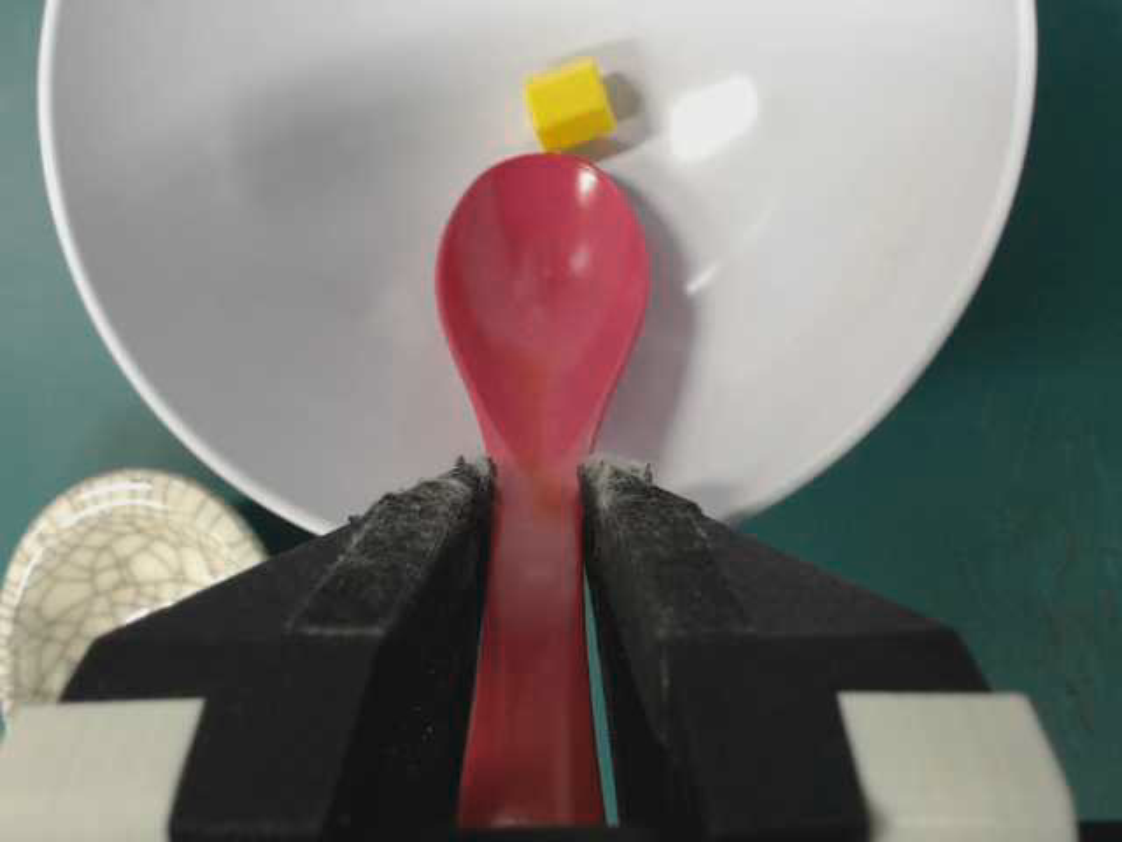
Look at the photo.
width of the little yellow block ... 1.5 cm
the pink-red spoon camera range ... 18.9 cm
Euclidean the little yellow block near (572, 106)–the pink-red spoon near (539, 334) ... 5.0 cm
